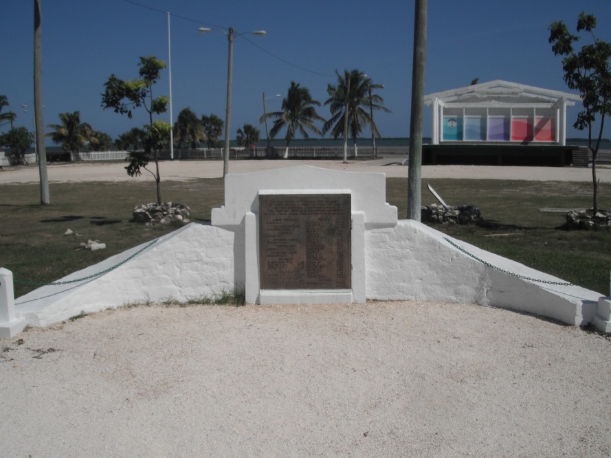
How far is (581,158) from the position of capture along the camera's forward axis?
3810cm

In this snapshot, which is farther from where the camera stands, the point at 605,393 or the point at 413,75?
the point at 413,75

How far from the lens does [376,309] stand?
7.34 meters

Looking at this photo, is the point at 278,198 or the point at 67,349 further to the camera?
the point at 278,198

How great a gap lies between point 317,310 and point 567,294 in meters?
2.81

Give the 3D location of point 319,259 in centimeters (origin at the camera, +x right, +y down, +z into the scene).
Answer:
(17, 37, 742)

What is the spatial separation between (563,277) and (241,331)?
16.2 ft

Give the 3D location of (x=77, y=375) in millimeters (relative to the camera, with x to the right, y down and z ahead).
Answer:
(-2067, 1326, 5683)

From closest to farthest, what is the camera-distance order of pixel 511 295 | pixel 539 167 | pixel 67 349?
pixel 67 349
pixel 511 295
pixel 539 167

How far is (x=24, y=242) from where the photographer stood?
12.9 m

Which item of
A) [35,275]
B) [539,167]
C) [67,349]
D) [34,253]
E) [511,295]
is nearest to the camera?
[67,349]

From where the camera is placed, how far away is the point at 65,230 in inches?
569

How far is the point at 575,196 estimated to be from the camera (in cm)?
2124

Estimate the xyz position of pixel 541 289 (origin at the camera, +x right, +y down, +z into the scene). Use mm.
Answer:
(2690, 690, 7148)

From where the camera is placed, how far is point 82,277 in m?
8.00

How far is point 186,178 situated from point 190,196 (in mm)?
10029

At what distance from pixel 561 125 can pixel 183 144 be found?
139ft

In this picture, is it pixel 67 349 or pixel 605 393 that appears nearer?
pixel 605 393

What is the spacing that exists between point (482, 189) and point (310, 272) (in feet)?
58.5

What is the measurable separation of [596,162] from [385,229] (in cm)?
4062

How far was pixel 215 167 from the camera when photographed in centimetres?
4188

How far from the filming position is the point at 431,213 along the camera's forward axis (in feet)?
48.4

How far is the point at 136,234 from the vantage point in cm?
1337
